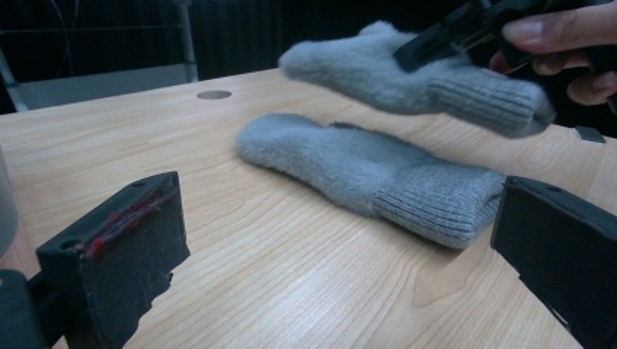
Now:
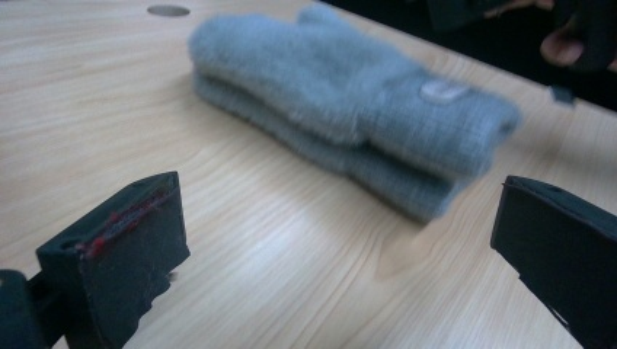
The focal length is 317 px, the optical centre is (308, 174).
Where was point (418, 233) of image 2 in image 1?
[452, 264]
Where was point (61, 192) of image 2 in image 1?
hidden
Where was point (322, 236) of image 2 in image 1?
[358, 270]
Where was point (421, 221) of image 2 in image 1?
[453, 252]
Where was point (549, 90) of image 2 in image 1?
[574, 131]
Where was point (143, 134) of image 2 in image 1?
[197, 192]
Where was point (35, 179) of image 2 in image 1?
hidden
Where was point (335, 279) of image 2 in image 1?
[373, 308]
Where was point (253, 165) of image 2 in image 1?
[292, 212]
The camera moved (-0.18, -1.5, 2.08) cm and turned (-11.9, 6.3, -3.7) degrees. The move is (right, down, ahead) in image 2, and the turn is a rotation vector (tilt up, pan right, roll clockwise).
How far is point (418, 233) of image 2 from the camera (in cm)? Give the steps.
In image 1: (452, 264)
Lens distortion: small
Without the rotation = (452, 264) rotated by (11.9, -6.3, 3.7) degrees = (404, 201)
Parallax in y = 201 - 233 = -32 px
Pixels from centre = 201 - 174 = 27 px
Depth = (focal length * move down - pixels from centre * move ahead) / parallax = (317 * (-1.5) - 27 * 2.08) / (-32) = (-475.5 - 56.16) / (-32) = -531.66 / (-32) = 16.6 cm
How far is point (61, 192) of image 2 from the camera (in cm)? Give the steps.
In image 1: hidden, so can't triangulate
Estimated depth: about 16.0 cm
